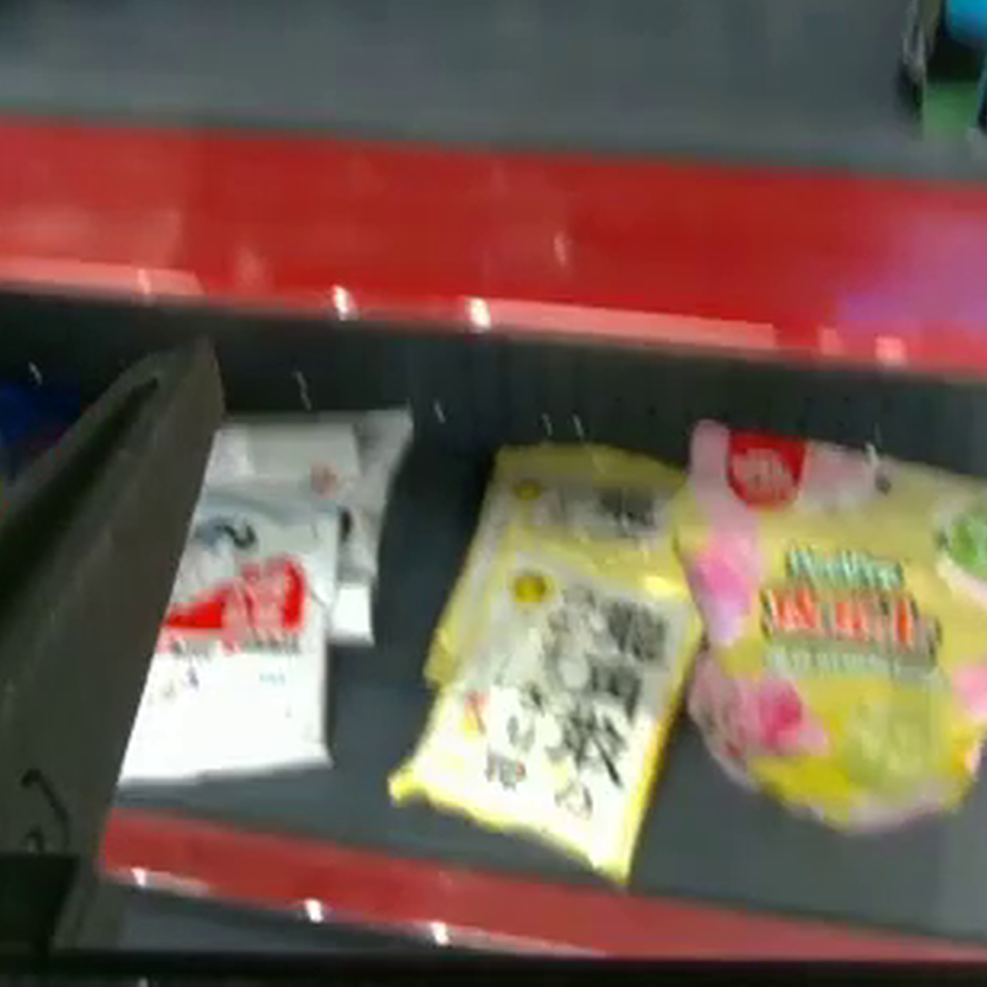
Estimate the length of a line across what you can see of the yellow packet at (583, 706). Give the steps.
Physical span: about 12.0 cm
Edges: (462, 662), (663, 736)
Span in pixels = sqrt((663 - 462)^2 + (736 - 662)^2) = 214 px
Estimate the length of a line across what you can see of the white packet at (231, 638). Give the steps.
Physical span: about 17.2 cm
Edges: (223, 773), (240, 492)
Span in pixels = sqrt((240 - 223)^2 + (773 - 492)^2) = 282 px
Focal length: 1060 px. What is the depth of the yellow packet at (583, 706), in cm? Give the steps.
Depth = focal length * physical span / span in pixels = 1060 * 12.0 / 214 = 59.4 cm
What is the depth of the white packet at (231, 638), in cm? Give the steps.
Depth = focal length * physical span / span in pixels = 1060 * 17.2 / 282 = 64.7 cm
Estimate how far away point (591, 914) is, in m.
0.550
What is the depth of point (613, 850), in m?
0.543
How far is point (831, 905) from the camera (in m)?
0.535
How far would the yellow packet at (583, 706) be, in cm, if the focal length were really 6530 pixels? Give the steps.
Depth = focal length * physical span / span in pixels = 6530 * 12.0 / 214 = 366.2 cm
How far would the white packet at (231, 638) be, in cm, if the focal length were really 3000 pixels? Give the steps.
Depth = focal length * physical span / span in pixels = 3000 * 17.2 / 282 = 183.0 cm
